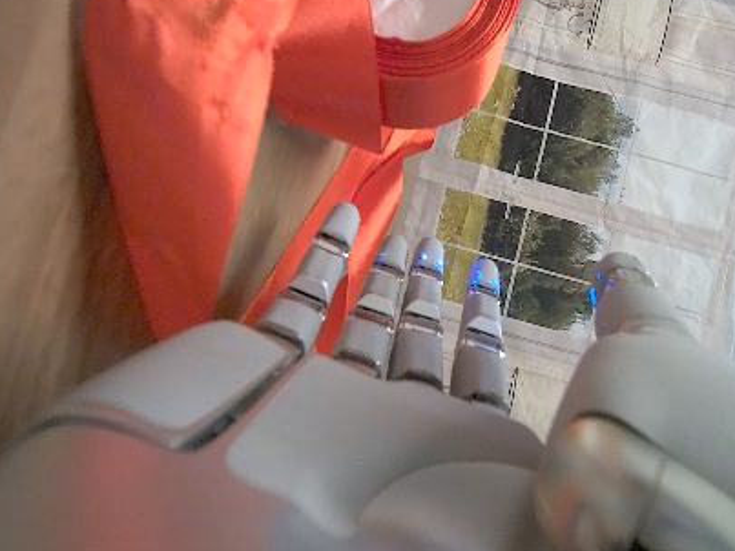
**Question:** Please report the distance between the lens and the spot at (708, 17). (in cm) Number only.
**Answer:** 52.8

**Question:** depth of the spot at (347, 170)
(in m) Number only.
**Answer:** 0.286

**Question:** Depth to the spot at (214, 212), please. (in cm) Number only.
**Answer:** 11.2

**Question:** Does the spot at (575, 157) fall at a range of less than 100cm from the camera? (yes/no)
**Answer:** yes

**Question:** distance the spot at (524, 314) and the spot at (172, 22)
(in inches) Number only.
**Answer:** 21.4

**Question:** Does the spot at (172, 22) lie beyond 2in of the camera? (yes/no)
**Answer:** yes

